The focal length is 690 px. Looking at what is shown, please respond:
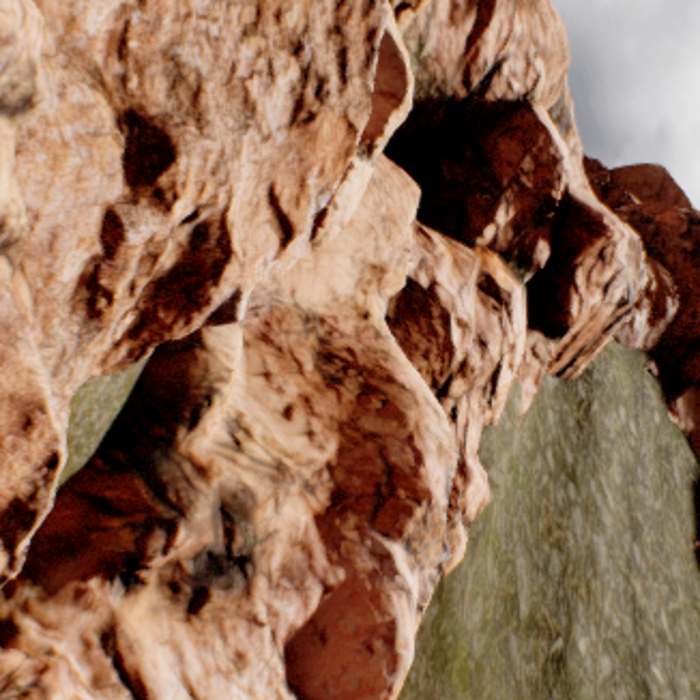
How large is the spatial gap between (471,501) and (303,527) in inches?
303

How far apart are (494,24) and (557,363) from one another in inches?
515

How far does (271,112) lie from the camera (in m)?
8.07

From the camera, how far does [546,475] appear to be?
82.3 ft

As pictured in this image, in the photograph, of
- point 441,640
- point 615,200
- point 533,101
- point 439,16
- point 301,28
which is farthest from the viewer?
point 615,200

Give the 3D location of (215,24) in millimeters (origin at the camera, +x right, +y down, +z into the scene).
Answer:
(-1285, -3263, 7174)

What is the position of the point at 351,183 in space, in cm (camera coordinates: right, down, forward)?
(11, -330, 1376)

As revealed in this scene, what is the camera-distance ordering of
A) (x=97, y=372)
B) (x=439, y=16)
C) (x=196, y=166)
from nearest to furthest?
(x=196, y=166)
(x=97, y=372)
(x=439, y=16)

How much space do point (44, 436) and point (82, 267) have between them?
1800 mm

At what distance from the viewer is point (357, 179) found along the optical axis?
13.9 meters

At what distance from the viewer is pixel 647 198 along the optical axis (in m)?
60.4

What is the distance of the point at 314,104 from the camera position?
8411 mm

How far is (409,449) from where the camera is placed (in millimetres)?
12806

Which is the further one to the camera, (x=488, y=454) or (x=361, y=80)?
(x=488, y=454)

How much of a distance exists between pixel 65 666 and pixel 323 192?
259 inches

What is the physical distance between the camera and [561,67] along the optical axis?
24.8m

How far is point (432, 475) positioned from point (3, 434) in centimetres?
773

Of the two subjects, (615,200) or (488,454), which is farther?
(615,200)

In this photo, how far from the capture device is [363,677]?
11.1 metres

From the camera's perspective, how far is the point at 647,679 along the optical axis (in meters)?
27.7

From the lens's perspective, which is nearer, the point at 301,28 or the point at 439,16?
the point at 301,28

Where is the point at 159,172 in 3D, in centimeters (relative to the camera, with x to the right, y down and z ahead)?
(-183, -177, 721)

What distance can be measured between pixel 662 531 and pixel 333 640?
95.5ft
